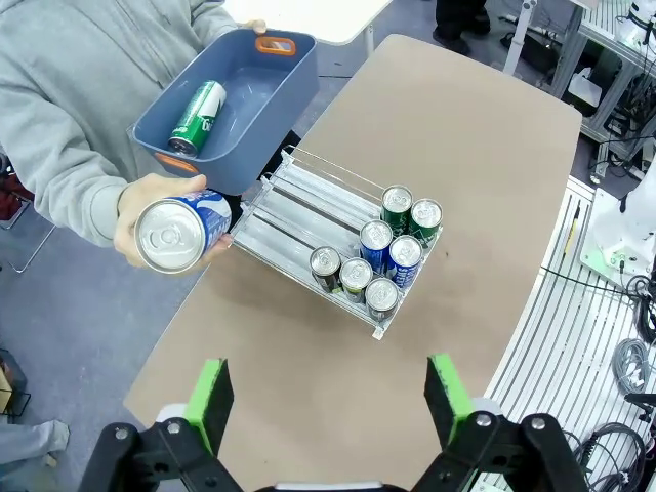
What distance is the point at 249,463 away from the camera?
23.46 inches

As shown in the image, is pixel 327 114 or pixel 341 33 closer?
pixel 327 114

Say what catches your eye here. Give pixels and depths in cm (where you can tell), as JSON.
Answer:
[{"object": "Pocari can", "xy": [174, 233]}, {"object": "blue plastic bin", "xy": [268, 132], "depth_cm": 53.4}]

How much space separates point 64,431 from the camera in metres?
1.43

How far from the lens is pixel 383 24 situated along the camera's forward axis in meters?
2.28

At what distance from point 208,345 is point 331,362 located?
0.804 ft

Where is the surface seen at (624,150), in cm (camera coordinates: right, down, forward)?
(167.3, -56.0, 155.6)

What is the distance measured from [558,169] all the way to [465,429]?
84.6cm

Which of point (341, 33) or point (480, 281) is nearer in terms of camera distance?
point (480, 281)

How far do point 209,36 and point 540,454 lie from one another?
80.6cm

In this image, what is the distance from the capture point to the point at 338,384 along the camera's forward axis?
2.083 feet

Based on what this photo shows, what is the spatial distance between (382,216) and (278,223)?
23.2 cm

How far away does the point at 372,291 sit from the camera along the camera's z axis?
56.0 centimetres

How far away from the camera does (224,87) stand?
637 mm

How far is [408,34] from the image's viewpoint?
2.22m

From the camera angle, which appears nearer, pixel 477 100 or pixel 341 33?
pixel 477 100

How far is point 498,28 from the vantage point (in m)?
2.18

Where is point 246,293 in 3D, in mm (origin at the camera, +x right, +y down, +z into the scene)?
(-164, 88, 715)
